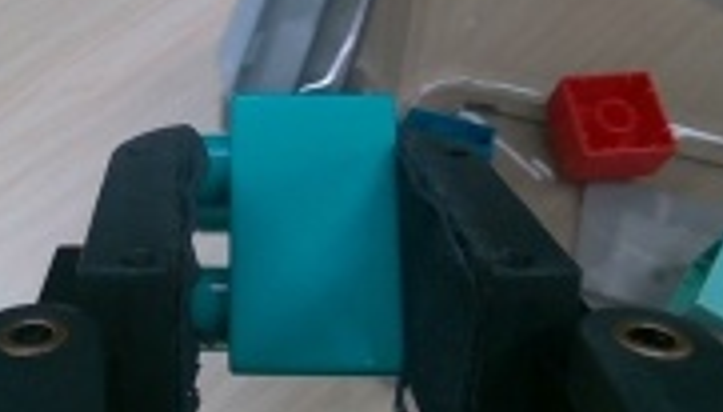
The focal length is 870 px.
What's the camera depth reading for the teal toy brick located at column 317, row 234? 105 millimetres
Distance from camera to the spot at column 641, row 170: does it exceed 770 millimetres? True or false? false
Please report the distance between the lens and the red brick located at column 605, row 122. 312 millimetres
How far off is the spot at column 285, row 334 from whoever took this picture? 97 millimetres
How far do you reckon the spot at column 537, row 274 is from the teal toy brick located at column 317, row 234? 33 millimetres
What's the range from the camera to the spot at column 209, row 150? 114 millimetres
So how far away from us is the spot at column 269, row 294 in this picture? 99 millimetres
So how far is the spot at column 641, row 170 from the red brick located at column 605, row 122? 21 millimetres
